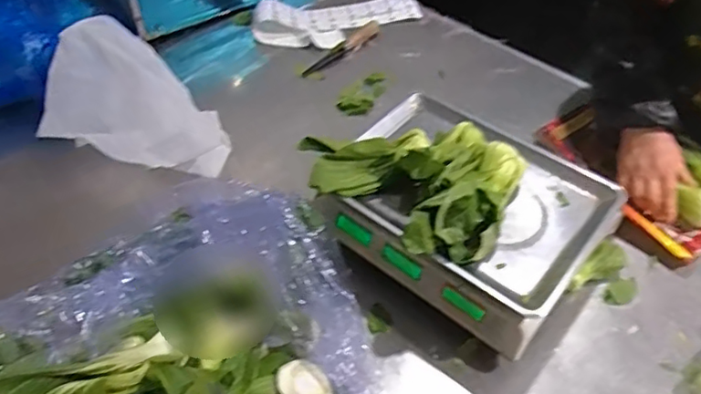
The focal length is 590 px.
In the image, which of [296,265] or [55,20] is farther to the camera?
[55,20]

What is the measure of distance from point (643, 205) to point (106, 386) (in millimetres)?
742

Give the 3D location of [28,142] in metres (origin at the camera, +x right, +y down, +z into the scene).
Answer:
(-0.544, -0.092, 1.004)

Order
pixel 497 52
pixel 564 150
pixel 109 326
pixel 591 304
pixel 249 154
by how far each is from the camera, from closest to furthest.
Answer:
pixel 109 326
pixel 591 304
pixel 564 150
pixel 249 154
pixel 497 52

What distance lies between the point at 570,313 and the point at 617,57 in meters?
0.437

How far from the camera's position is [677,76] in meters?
0.887

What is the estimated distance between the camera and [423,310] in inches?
28.61

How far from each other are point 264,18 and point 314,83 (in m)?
0.169

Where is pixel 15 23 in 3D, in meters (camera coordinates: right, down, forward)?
(-0.605, -0.314, 1.065)

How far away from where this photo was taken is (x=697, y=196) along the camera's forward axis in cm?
82.1

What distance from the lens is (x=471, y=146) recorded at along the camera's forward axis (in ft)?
2.461

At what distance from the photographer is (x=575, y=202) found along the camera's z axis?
76.2 centimetres

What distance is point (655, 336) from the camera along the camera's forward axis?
75.0 cm

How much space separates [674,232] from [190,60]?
36.32 inches

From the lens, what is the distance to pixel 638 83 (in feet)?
2.998

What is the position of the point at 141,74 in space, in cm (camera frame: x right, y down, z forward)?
(-34.2, -20.1, 96.3)

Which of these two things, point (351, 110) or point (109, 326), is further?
point (351, 110)

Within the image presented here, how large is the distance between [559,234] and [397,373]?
0.266 meters

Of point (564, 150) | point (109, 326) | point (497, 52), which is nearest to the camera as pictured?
point (109, 326)

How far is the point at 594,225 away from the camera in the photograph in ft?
2.356

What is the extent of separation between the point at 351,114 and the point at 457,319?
47.5cm

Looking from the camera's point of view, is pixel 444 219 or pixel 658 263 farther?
pixel 658 263

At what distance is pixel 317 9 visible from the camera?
1.294 metres
